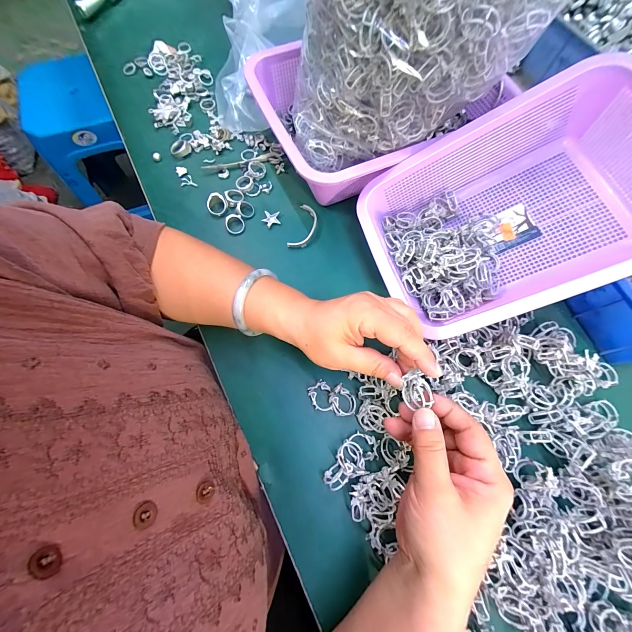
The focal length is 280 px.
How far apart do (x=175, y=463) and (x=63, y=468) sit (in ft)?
0.191

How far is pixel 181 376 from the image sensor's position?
0.225 metres

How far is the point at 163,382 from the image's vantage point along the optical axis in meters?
0.207

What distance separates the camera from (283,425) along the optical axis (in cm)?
29.2

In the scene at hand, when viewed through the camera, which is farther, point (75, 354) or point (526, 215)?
point (526, 215)

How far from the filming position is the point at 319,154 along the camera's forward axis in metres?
0.328

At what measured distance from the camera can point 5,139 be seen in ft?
3.614

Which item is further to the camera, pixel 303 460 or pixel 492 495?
pixel 303 460

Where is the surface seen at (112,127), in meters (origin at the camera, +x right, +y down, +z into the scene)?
(-0.535, -0.496, 0.743)

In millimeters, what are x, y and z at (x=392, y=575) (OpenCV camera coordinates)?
(54, 184, 200)

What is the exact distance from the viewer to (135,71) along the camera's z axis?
0.436 m

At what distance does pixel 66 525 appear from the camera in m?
0.142

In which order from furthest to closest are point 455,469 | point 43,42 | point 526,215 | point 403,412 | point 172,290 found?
point 43,42, point 526,215, point 172,290, point 403,412, point 455,469

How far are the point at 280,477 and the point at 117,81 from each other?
0.599 meters

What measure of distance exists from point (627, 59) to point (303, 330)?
14.22 inches

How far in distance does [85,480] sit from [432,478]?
0.202 metres

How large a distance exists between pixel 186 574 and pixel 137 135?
501mm

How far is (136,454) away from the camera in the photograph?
0.171 metres

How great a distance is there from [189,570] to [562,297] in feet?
1.095

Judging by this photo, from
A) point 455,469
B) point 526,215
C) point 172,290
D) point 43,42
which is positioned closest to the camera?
point 455,469

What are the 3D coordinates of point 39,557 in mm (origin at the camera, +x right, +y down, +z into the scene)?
(-128, 112, 131)

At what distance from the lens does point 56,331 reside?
0.558 ft

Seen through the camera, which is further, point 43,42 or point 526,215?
point 43,42
